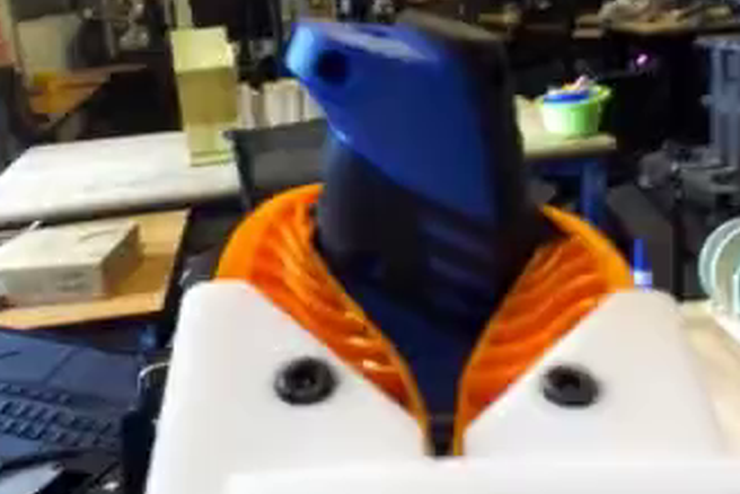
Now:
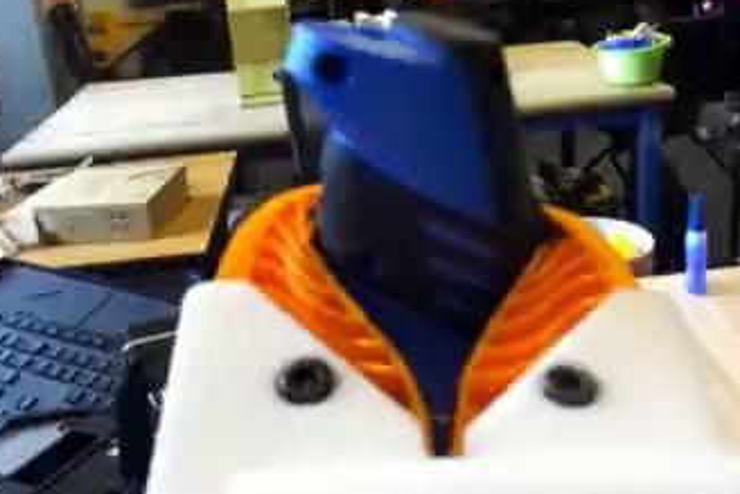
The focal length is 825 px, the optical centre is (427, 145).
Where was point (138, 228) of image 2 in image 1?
[92, 289]
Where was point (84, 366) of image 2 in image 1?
[51, 422]
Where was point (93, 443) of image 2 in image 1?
[87, 480]
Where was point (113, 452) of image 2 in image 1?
[112, 485]
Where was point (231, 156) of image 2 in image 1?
[182, 215]
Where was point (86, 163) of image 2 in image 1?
[34, 225]
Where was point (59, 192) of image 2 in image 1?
[9, 255]
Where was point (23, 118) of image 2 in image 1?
out of view
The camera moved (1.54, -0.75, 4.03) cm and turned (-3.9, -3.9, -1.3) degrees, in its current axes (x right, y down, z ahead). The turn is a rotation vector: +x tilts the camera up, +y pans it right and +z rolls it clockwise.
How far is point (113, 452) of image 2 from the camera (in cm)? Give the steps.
In image 1: (112, 485)
Lens distortion: small
With the camera's turn undone = (112, 485) rotated by (3.9, 3.9, 1.3) degrees = (175, 408)
Disparity in x = 175 - 113 = 62 px
Pixels from centre = 175 - 427 = -252 px
Depth = (focal length * move right - pixels from centre * move ahead) / disparity = (825 * 1.54 - (-252) * 4.03) / 62 = (1270.5 - (-1015.56)) / 62 = 2286.06 / 62 = 36.9 cm
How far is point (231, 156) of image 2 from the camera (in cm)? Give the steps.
In image 1: (182, 215)
Lens distortion: small
With the camera's turn undone = (182, 215) rotated by (3.9, 3.9, 1.3) degrees = (242, 153)
Disparity in x = 242 - 231 = 11 px
Pixels from centre = 242 - 427 = -185 px
Depth = (focal length * move right - pixels from centre * move ahead) / disparity = (825 * 1.54 - (-185) * 4.03) / 11 = (1270.5 - (-745.55)) / 11 = 2016.05 / 11 = 183.3 cm
